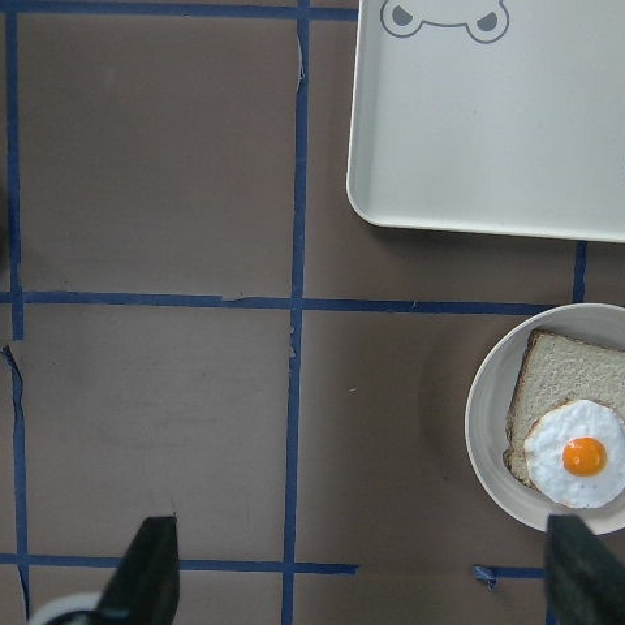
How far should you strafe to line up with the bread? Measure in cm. 19.6 centimeters right.
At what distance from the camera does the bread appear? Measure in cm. 50.1 centimeters or so.
